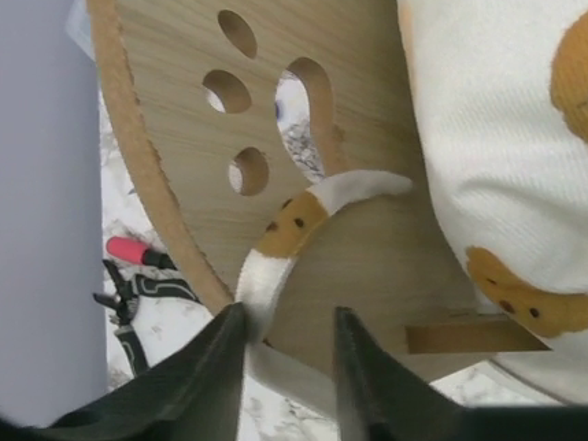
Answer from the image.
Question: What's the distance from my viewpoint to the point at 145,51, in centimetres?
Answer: about 13.9cm

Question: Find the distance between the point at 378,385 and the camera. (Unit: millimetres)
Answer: about 87mm

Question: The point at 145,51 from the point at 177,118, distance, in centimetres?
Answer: about 1.8cm

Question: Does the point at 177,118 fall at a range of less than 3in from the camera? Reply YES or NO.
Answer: NO

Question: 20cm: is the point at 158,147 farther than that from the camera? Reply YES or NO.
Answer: NO

